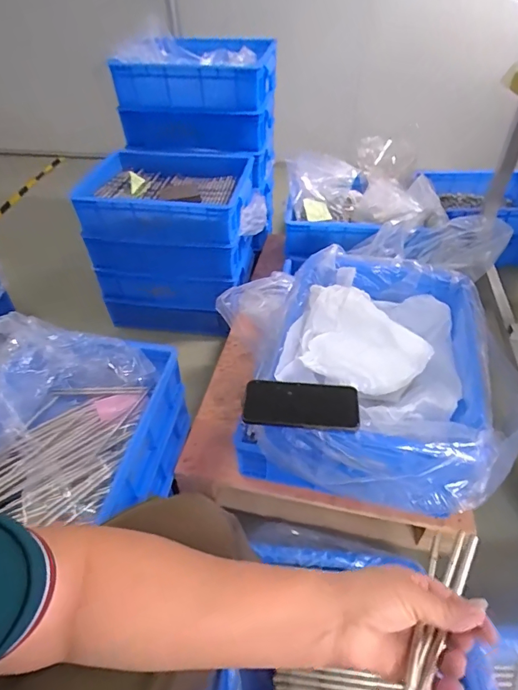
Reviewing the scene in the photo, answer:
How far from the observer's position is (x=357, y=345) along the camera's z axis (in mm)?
727

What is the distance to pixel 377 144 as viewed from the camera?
1.179m

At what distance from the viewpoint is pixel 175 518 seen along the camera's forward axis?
448 millimetres

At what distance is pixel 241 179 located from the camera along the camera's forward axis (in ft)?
3.383

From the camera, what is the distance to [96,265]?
1171 mm

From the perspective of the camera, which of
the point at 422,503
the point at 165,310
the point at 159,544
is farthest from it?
the point at 165,310

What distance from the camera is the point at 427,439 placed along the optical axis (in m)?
0.570

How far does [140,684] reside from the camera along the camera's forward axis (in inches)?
14.35

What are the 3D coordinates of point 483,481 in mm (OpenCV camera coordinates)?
(297, 181, 572)

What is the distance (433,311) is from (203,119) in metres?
0.769

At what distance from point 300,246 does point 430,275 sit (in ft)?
1.385

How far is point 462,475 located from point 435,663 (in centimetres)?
26.5

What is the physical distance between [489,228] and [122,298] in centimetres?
94.0

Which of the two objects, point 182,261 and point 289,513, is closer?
point 289,513

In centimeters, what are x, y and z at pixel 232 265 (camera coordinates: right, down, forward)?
(-6.8, -20.2, 109.6)

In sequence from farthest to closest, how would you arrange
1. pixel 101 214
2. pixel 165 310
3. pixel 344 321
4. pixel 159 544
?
pixel 165 310, pixel 101 214, pixel 344 321, pixel 159 544

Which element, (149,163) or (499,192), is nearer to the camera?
(149,163)

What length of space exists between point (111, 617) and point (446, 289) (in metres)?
0.737

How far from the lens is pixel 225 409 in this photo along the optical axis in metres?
0.953

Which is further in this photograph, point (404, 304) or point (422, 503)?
point (404, 304)

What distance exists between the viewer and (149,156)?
3.858 ft

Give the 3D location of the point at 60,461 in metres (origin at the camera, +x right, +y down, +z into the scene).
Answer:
(-0.331, 0.194, 0.722)

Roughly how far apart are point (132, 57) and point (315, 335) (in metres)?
0.972
